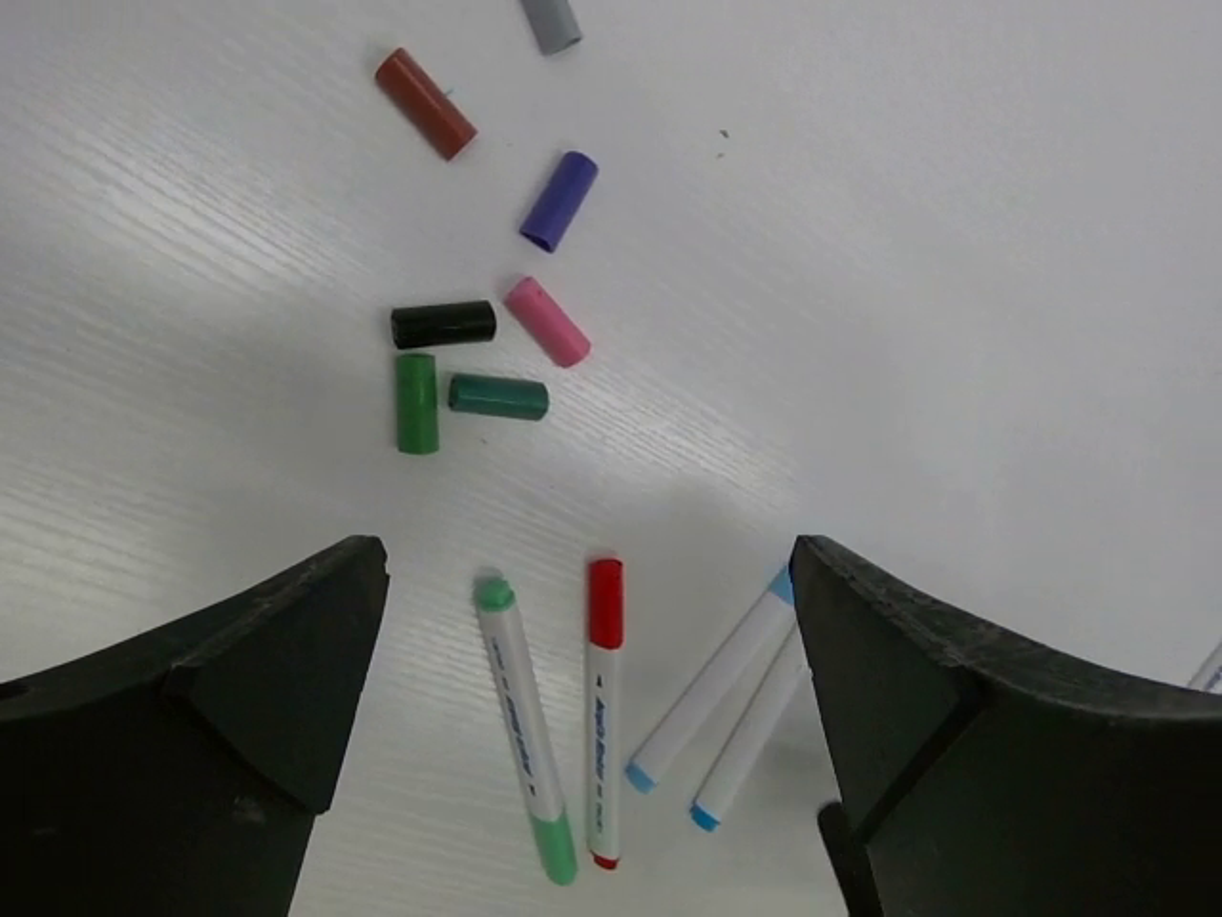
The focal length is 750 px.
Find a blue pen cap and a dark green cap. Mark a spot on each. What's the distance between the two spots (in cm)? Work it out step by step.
Blue pen cap: pixel (558, 205), depth ~ 23.3 cm
Dark green cap: pixel (489, 396), depth ~ 23.4 cm
Offset in the image plane ~ 6.3 cm
Depth offset = 23.4 - 23.3 = 0.1 cm
Total distance = sqrt(offset in the image plane**2 + depth offset**2) = sqrt(6.3**2 + 0.1**2) = 6.3 cm
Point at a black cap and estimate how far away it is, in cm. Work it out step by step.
Location: (451, 323)
Opposite edges: (392, 329), (494, 319)
Span in the image = sqrt((494 - 392)**2 + (329 - 319)**2) = 102 px
True span ~ 3.1 cm
Distance from the camera = focal length * true span / span in the image = 750 * 3.1 / 102 = 22.8 cm
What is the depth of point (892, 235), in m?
0.294
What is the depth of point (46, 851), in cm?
6.4
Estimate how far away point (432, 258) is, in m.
0.228
